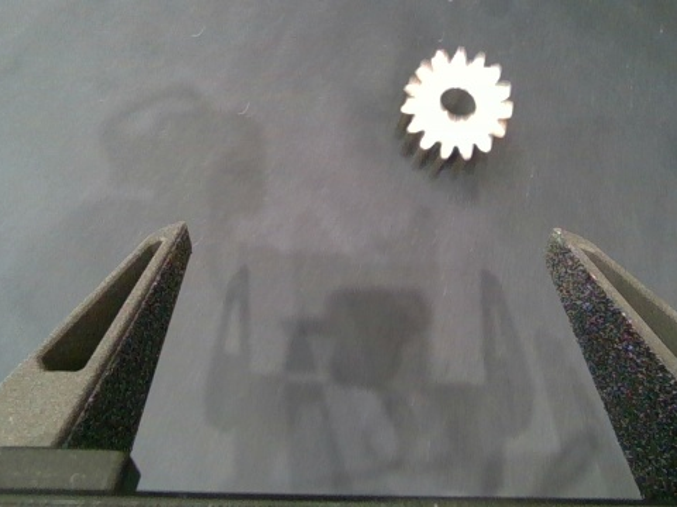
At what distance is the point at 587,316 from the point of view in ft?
0.35

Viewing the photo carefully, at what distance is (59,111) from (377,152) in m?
0.14

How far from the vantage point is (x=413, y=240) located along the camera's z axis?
0.648 ft

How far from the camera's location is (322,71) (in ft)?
0.67

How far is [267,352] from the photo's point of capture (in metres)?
0.19

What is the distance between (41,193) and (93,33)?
7.7cm

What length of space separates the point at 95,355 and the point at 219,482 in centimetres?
13.1

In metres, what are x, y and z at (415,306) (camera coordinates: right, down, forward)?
(0.032, 0.022, 0.195)

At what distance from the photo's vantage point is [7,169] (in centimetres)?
19.6

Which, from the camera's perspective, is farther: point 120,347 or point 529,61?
point 529,61

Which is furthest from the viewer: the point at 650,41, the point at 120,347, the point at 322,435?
the point at 650,41

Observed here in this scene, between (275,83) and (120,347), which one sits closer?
(120,347)

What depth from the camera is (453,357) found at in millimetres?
193

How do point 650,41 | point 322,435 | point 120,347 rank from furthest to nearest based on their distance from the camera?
1. point 650,41
2. point 322,435
3. point 120,347

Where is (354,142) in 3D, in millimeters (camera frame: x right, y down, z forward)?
(7, -49, 201)

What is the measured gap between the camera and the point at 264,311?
19.3 cm

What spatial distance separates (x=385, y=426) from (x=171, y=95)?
0.17m

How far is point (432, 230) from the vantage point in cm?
19.8

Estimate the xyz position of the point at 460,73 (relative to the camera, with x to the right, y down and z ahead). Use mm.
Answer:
(48, -71, 180)

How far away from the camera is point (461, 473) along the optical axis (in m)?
0.19

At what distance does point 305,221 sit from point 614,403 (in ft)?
0.43

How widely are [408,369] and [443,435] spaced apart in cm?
3.1
